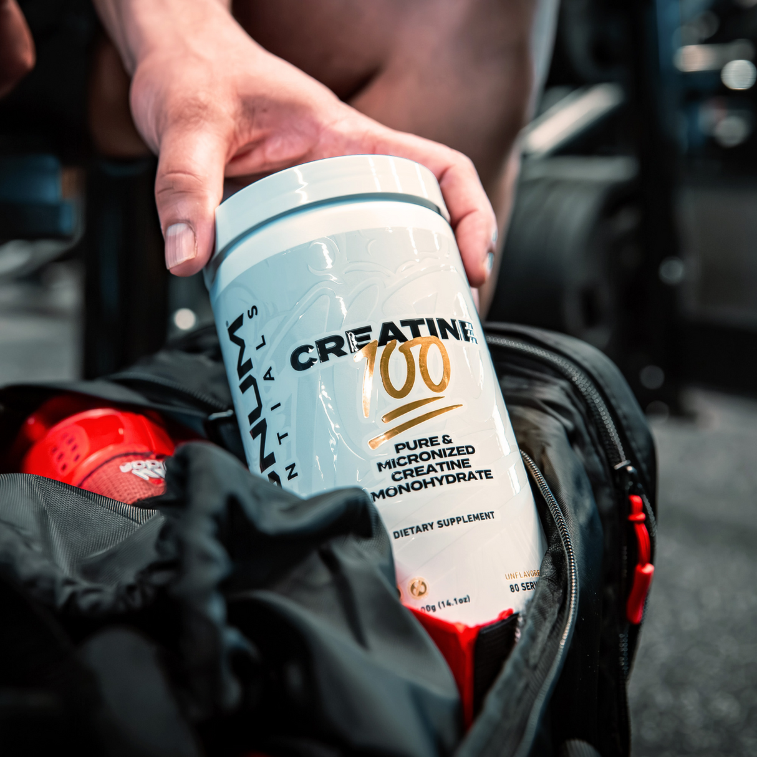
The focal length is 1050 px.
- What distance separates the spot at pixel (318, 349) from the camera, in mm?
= 359
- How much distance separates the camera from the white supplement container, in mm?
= 357
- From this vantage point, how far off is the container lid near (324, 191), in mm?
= 370
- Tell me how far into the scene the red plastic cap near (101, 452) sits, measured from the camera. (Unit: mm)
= 414
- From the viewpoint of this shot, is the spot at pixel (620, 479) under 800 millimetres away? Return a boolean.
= true
